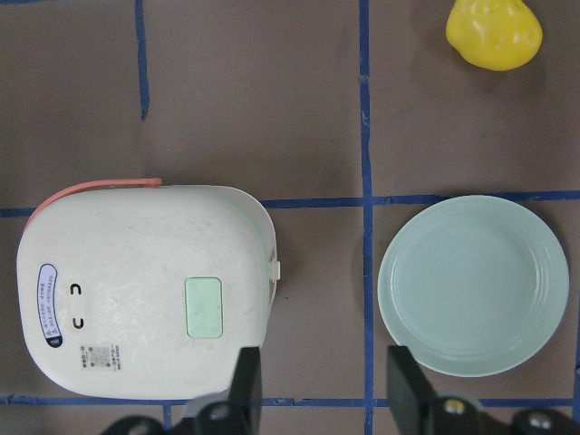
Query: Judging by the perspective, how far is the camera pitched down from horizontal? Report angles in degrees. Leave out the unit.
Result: 81
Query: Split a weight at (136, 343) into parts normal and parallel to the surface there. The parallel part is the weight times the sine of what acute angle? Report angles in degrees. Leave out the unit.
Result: 1
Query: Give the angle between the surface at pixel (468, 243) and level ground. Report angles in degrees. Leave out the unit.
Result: 2
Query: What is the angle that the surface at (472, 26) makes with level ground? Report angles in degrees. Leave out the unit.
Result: 29
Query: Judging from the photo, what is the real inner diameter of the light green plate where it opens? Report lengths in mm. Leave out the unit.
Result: 184
